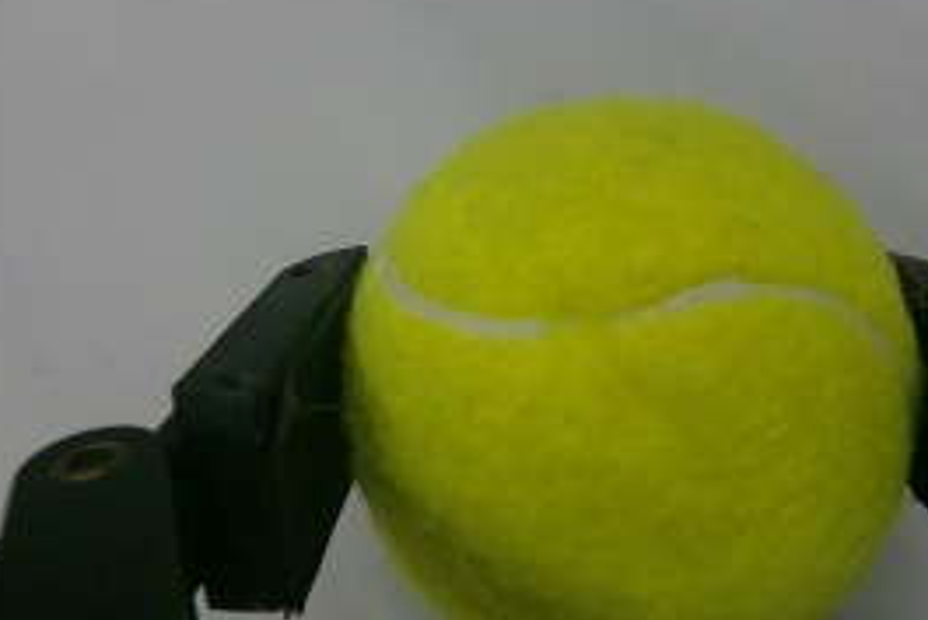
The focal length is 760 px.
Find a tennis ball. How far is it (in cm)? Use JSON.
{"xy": [628, 415], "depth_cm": 6.6}
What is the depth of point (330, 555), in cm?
12.0
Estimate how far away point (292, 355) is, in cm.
7.2
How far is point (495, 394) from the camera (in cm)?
6.7
